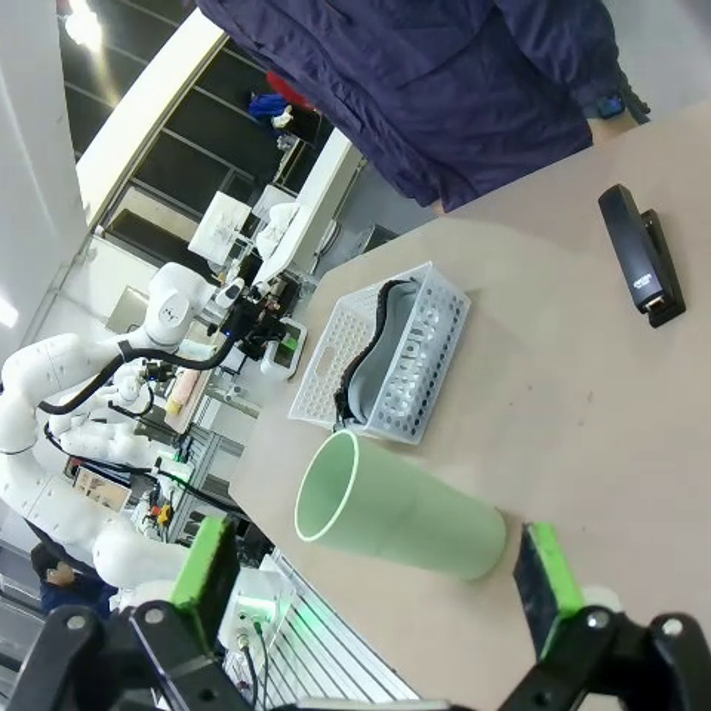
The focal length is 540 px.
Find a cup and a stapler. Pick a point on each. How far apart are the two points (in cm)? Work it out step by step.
Cup: at (403, 519), depth ≈ 36.9 cm
Stapler: at (640, 256), depth ≈ 35.5 cm
Difference across the image ≈ 26.2 cm
Depth difference = 36.9 - 35.5 = 1.4 cm
Total distance = sqrt(difference across the image^2 + depth difference^2) = sqrt(26.2^2 + 1.4^2) = 26.2 cm
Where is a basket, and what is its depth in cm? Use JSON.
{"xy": [411, 348], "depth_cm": 60.1}
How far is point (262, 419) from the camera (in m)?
1.246
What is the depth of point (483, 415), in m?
0.523
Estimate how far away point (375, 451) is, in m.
0.379
